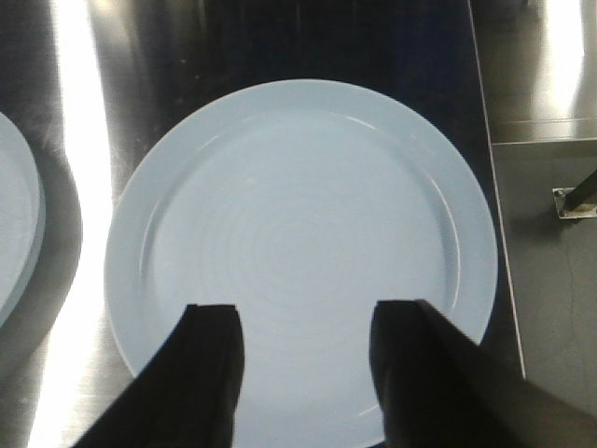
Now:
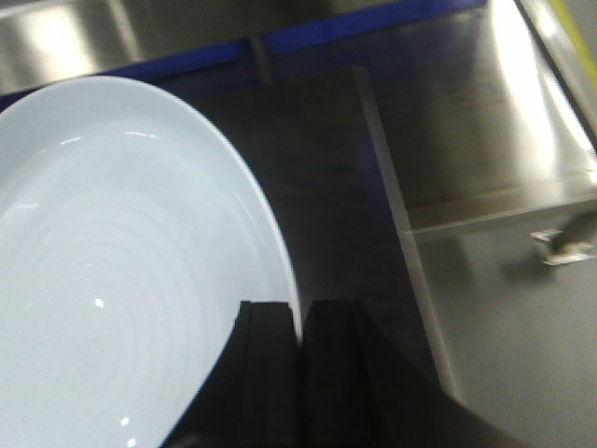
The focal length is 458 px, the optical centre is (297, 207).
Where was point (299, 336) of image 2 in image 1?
on the gripper
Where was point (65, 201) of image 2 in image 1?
out of view
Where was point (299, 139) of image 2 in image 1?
out of view
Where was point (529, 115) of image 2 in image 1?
[573, 52]
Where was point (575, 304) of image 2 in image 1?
[580, 262]
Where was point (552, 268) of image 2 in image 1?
[563, 225]
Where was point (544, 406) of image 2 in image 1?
[532, 353]
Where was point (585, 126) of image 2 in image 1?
out of view
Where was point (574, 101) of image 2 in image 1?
out of view
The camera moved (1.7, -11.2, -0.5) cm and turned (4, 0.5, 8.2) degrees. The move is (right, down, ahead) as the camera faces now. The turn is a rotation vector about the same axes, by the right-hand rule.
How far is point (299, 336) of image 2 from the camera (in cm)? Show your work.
Match in image 1: it moves with the camera, so can't triangulate
Depth ≈ 10.0 cm
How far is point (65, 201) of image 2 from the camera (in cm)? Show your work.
Match in image 1: out of view, so can't triangulate
Depth ≈ 17.5 cm
